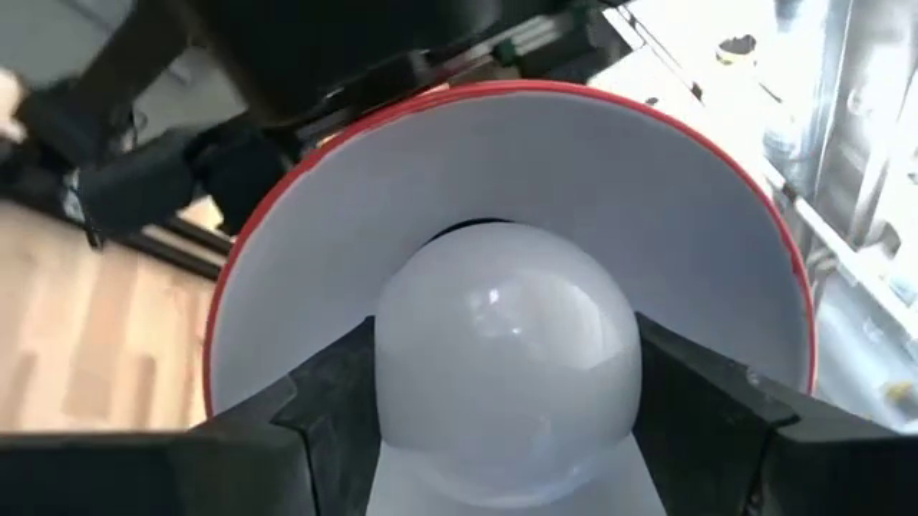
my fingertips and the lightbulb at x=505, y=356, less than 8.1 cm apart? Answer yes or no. Yes.
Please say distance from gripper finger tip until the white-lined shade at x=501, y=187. About 3.5 cm.
